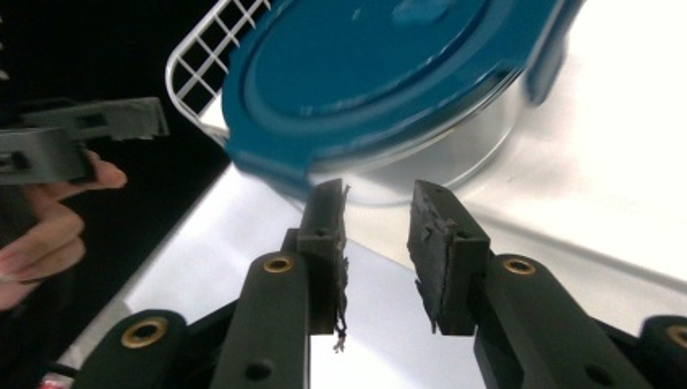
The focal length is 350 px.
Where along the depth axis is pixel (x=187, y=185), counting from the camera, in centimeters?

about 64.2 cm

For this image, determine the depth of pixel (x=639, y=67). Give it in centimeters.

about 36.3 cm

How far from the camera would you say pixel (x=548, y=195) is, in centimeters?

about 32.9 cm

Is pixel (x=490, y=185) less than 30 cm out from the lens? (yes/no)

no

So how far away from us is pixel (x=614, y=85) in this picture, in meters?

about 0.365 m

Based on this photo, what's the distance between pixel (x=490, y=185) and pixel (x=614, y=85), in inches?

about 6.7 in

